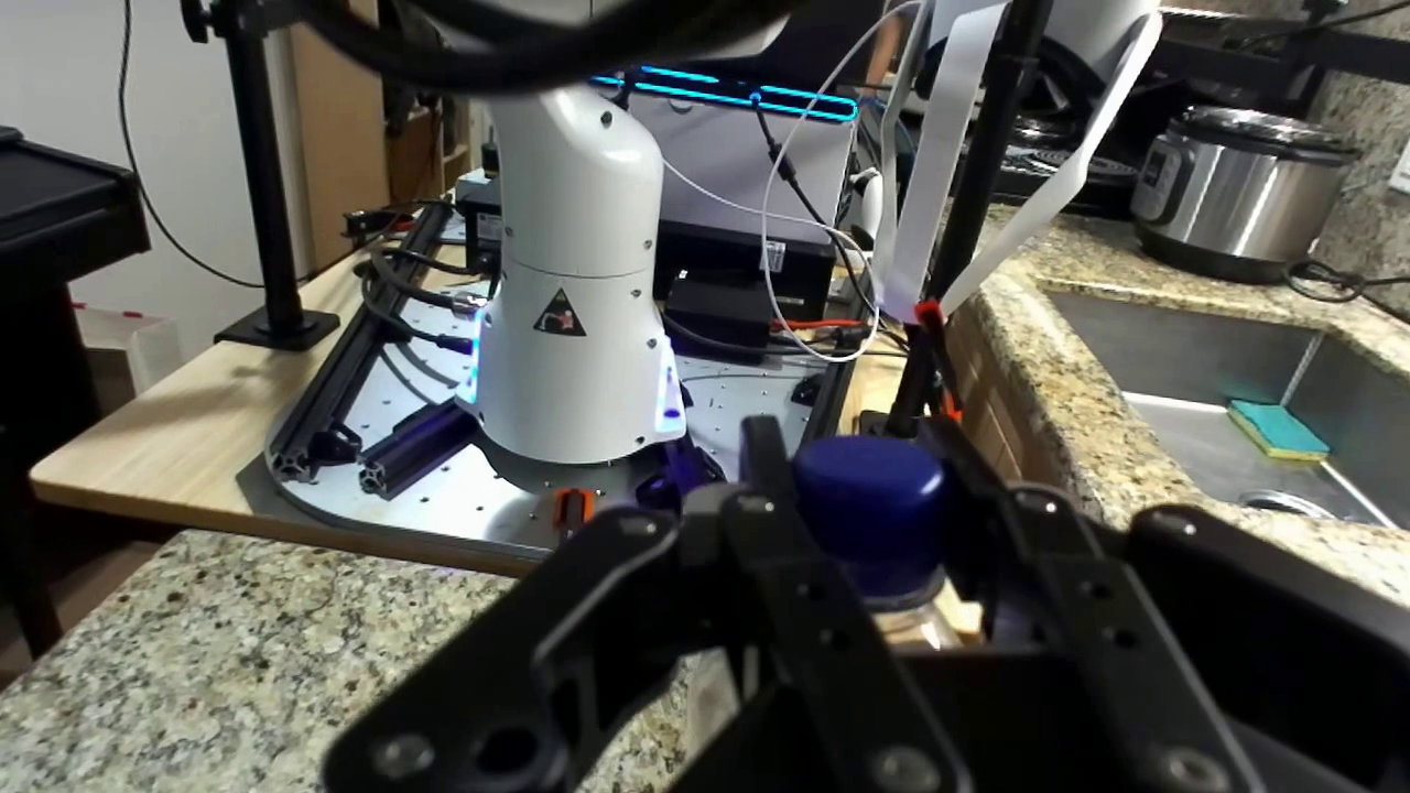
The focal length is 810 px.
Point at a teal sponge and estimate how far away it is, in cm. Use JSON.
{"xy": [1278, 430], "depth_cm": 109.3}
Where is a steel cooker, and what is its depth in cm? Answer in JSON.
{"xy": [1245, 187], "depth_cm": 111.6}
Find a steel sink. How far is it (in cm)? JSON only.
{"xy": [1190, 340], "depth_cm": 112.3}
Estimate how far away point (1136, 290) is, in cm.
110.5
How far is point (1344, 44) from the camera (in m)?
0.615
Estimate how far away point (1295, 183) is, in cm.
109.6
